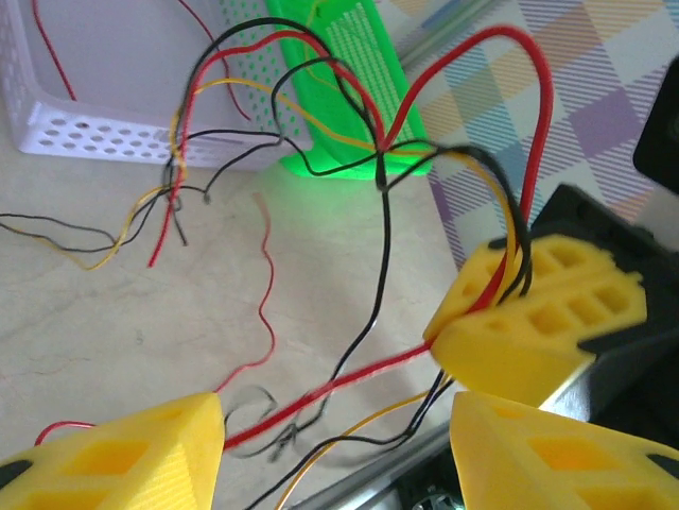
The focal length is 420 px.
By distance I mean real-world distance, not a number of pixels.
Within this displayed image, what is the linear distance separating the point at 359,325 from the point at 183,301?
0.755 ft

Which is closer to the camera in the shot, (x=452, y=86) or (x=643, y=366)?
(x=643, y=366)

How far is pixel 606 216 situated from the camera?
154 mm

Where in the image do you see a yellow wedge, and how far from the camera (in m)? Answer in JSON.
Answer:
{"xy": [467, 319], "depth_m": 0.117}

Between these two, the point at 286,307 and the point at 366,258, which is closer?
the point at 286,307

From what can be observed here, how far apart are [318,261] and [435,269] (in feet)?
0.926

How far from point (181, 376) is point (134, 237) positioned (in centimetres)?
12.2

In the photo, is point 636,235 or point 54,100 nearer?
point 636,235

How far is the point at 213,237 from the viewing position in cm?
40.4

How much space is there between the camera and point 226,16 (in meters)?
0.500

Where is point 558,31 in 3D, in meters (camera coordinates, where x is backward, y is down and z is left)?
(-0.742, -0.405, -0.405)

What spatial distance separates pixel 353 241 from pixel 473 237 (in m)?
0.377

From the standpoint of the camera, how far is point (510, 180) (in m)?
0.796

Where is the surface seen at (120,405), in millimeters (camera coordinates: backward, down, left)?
(-296, 107, 153)

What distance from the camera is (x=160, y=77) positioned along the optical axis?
0.419 m

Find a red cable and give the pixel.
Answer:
(347, 378)

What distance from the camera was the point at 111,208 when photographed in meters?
0.341

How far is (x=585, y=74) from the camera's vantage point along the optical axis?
714mm

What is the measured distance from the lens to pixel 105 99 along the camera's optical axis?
365 millimetres
